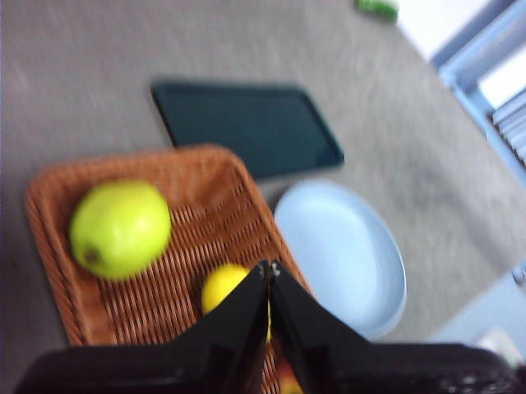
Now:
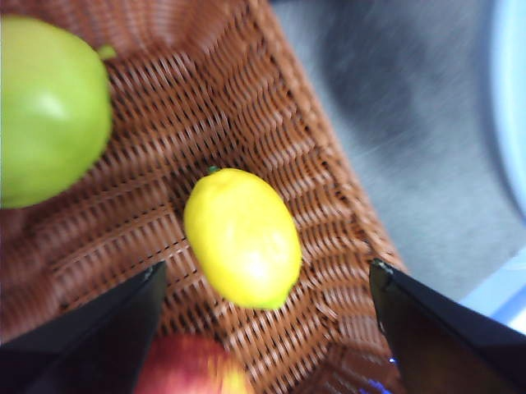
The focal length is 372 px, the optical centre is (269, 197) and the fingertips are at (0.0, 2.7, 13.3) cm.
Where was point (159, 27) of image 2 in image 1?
[189, 193]
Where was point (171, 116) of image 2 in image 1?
[192, 241]
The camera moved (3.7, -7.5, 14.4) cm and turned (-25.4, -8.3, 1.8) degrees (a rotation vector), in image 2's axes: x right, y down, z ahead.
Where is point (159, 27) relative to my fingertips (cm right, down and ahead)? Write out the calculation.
Match in image 1: (189, 193)
Lens distortion: small
Corrected for the turn = (189, 193) rotated by (25.4, 8.3, -1.8) degrees = (236, 19)
Parallax in x = 236 - 159 = 77 px
Pixels from centre = 236 - 269 = -33 px
Depth = (focal length · move right - pixels from centre · move ahead) / parallax = (372 · 3.7 - (-33) · 14.4) / 77 = (1376.4 - (-475.2)) / 77 = 1851.6 / 77 = 24.0 cm
Right of the camera ≈ -6.9 cm
Down from the camera ≈ -10.9 cm
From the fingertips = (right, down, depth) - fingertips = (-6.9, -10.9, 24.0) - (0.0, 2.7, 13.3) = (-6.9, -13.6, 10.7) cm
Would closing now pinch that exact spot? no
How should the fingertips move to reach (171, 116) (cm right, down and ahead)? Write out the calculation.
Match in image 1: (192, 241)
Lens distortion: small
Corrected for the turn = (192, 241) rotated by (25.4, 8.3, -1.8) degrees = (244, 74)
Parallax in x = 244 - 171 = 73 px
Pixels from centre = 244 - 269 = -25 px
Depth = (focal length · move right - pixels from centre · move ahead) / parallax = (372 · 3.7 - (-25) · 14.4) / 73 = (1376.4 - (-360)) / 73 = 1736.4 / 73 = 23.8 cm
Right of the camera = (x - centre x) · depth / focal length = (171 - 269) · 23.8 / 372 = -6.3 cm
Down from the camera = (y - centre y) · depth / focal length = (116 - 197) · 23.8 / 372 = -5.2 cm
From the fingertips = (right, down, depth) - fingertips = (-6.3, -5.2, 23.8) - (0.0, 2.7, 13.3) = (-6.3, -7.9, 10.5) cm
Would closing now pinch that exact spot? no
